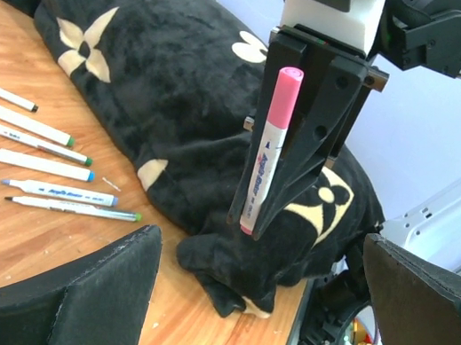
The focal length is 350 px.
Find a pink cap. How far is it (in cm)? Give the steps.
Location: (289, 82)
Edge pixels: (276, 126), (293, 67)
Size in pixels = √((293 - 276)² + (126 - 67)²) = 61 px
Real size ≈ 3.1 cm
Distance from the camera = focal length · real size / size in pixels = 350 · 3.1 / 61 = 17.8 cm
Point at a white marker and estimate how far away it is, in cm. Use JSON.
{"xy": [30, 186], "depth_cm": 33.7}
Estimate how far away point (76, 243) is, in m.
0.337
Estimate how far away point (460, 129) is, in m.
0.675
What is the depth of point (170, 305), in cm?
35.9
